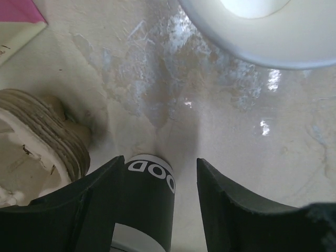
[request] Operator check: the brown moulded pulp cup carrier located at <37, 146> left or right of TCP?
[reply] left
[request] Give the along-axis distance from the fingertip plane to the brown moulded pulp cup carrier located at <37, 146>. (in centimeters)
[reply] 1.2 cm
